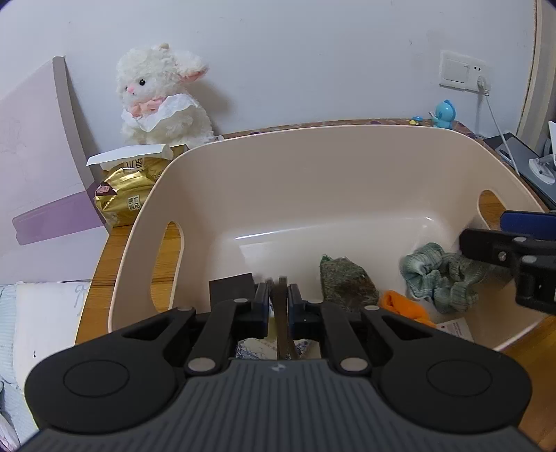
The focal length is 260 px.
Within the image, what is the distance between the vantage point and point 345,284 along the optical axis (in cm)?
20.7

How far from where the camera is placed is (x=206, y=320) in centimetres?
8.8

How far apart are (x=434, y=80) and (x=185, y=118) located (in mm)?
529

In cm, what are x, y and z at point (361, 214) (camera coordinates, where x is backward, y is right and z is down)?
(-28.4, 9.4, -1.3)

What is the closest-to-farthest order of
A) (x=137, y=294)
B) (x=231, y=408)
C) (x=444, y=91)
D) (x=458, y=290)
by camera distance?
1. (x=231, y=408)
2. (x=137, y=294)
3. (x=458, y=290)
4. (x=444, y=91)

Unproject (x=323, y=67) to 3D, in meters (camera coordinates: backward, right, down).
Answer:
(-0.423, 0.085, -0.300)

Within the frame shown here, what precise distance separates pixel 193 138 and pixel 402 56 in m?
0.44

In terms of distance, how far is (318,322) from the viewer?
0.09 metres

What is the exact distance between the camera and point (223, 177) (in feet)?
0.78

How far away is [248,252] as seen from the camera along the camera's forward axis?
0.28 meters

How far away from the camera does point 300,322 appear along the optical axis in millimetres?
94

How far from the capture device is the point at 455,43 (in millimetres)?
366

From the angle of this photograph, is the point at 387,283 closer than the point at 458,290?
No

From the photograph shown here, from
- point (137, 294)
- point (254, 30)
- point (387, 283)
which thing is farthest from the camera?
point (254, 30)

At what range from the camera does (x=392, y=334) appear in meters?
0.07

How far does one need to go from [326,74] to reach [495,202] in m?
0.38

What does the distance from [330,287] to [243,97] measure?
1.310ft

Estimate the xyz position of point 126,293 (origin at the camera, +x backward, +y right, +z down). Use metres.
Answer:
(-0.125, -0.086, 0.038)

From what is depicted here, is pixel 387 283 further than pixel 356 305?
Yes

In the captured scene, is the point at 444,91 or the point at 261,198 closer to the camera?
the point at 261,198

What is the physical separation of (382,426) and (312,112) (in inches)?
20.84

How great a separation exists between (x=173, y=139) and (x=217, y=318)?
0.34m

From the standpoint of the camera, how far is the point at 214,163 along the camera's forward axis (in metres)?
0.23
